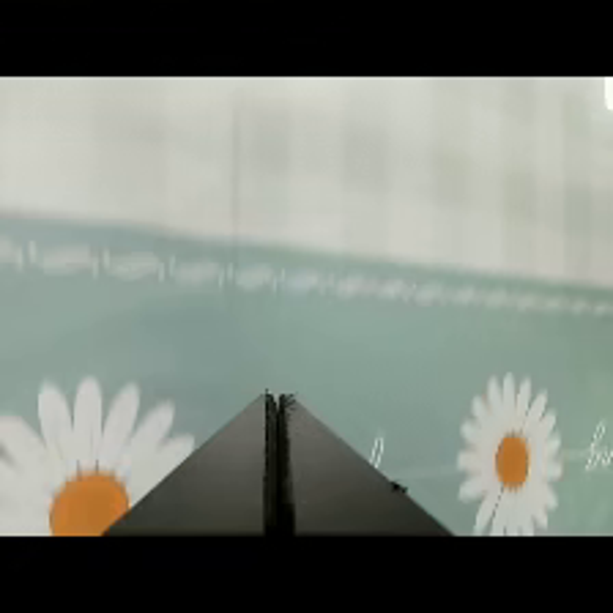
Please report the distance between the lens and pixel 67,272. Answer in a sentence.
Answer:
The distance from the camera to pixel 67,272 is 309 mm.
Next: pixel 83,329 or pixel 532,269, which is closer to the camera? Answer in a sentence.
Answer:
Of pixel 83,329 and pixel 532,269, the lower depth value goes to pixel 83,329.
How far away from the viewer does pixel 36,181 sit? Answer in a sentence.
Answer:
The image puts pixel 36,181 at a depth of 303 mm.
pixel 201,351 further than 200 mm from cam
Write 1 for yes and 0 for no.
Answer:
1
